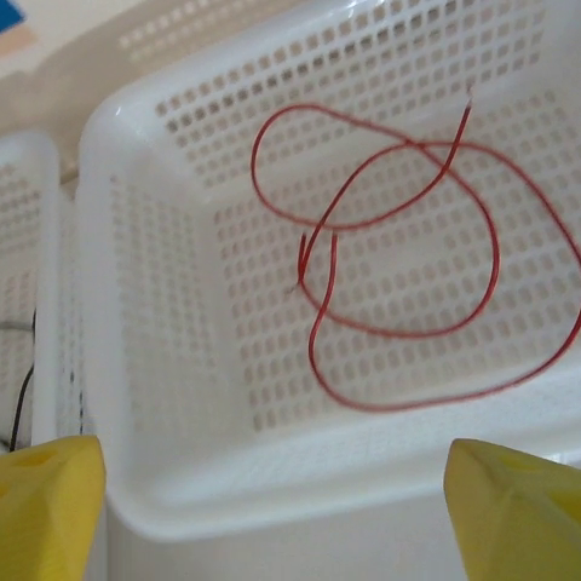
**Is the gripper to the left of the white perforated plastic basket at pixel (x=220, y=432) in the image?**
no

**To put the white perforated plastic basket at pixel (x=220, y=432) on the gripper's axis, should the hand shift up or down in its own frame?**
down

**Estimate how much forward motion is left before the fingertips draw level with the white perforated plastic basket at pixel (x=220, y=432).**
153 mm

